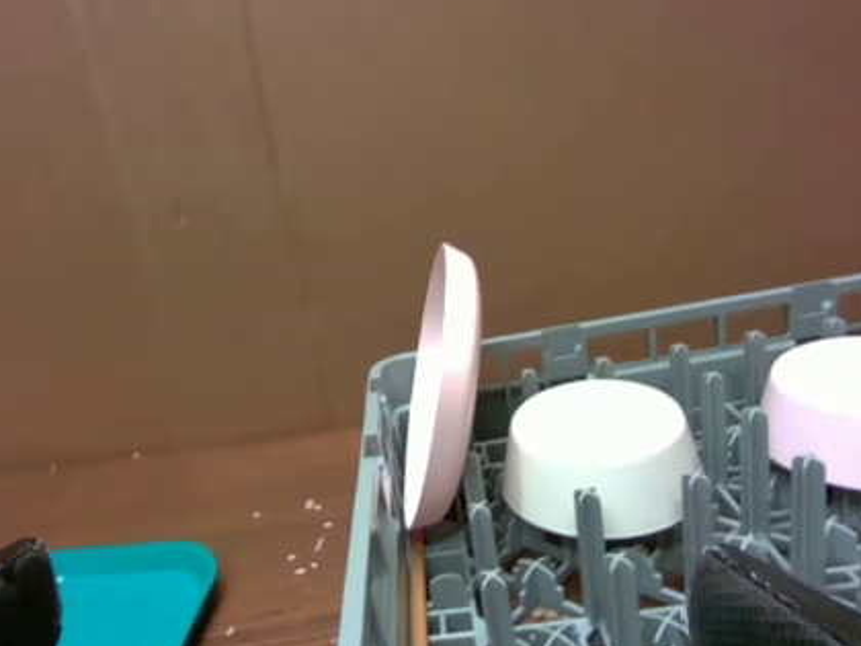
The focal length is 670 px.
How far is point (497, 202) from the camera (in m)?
0.581
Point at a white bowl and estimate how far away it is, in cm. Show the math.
Pixel: (597, 429)
Edges: (506, 453), (697, 463)
Span in pixels = √((697 − 506)² + (463 − 453)²) = 191 px
Actual span ≈ 10.2 cm
Distance = focal length × actual span / span in pixels = 670 × 10.2 / 191 = 35.8 cm
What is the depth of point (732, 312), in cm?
50.0
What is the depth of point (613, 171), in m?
0.563
